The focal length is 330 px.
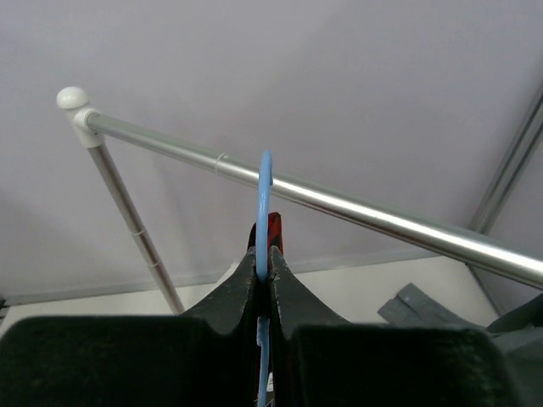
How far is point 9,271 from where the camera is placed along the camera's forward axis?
766 millimetres

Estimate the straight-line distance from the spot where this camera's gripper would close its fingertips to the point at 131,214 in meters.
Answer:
0.36

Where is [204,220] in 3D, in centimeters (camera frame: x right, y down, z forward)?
(-14.4, 2.9, 71.2)

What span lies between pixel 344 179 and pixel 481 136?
10.59 inches

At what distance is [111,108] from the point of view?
52.4 cm

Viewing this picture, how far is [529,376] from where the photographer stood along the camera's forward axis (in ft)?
1.34

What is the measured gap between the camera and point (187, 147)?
282mm

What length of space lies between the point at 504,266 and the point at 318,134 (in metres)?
0.44

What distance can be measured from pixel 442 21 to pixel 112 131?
18.84 inches

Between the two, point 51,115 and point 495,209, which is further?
point 495,209

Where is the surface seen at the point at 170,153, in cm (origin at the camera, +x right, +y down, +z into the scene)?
(-8.8, -4.6, 29.0)

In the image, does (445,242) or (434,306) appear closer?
(445,242)

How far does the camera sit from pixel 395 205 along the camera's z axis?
731 mm

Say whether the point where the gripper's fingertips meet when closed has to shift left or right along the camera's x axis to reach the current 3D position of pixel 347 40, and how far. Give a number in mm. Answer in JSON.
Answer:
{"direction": "right", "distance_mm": 116}

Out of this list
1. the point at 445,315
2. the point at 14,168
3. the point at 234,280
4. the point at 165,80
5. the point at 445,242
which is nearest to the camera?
the point at 234,280

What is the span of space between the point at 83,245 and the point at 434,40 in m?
0.78

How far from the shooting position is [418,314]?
0.71 meters

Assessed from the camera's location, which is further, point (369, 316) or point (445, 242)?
point (369, 316)

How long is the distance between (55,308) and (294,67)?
0.78 meters

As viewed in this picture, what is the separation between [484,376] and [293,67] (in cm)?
52.8

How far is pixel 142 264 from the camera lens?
793mm

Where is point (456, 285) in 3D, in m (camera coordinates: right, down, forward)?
(0.426, 0.182, 0.757)

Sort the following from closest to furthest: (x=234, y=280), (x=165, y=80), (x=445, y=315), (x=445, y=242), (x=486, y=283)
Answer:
(x=234, y=280) → (x=445, y=242) → (x=165, y=80) → (x=445, y=315) → (x=486, y=283)

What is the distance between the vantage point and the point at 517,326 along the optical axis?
0.47 m

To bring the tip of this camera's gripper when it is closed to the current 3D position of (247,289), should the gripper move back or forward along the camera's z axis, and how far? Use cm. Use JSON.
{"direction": "back", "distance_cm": 5.4}

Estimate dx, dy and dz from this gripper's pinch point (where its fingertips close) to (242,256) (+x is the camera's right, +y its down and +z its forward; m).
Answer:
(-0.067, 0.101, 0.656)

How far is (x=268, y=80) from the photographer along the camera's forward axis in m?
0.52
